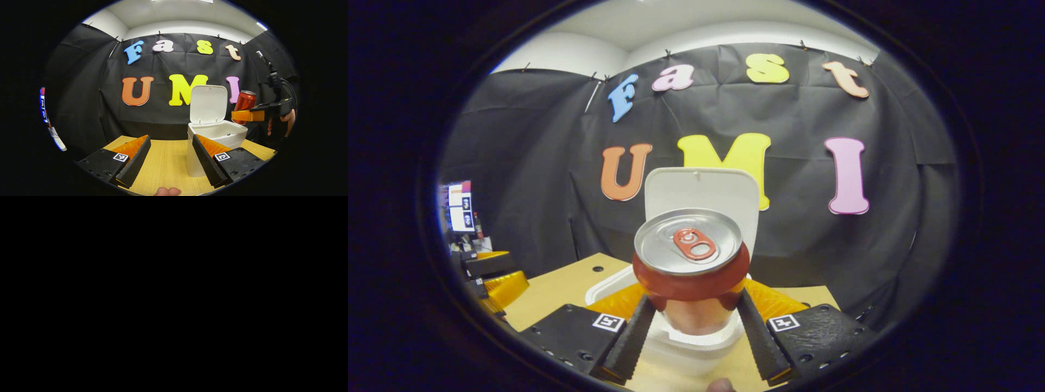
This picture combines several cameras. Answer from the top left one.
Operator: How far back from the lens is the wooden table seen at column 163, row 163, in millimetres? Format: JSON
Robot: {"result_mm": 334}
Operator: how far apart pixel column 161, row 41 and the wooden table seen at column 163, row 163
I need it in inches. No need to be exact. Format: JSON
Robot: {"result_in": 44}
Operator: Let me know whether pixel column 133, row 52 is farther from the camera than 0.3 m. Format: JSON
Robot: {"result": true}
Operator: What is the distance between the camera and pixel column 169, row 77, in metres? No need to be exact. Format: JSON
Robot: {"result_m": 0.68}
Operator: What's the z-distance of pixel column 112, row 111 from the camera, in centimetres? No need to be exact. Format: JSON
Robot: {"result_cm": 63}
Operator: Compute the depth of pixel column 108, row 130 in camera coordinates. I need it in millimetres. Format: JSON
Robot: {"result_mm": 612}
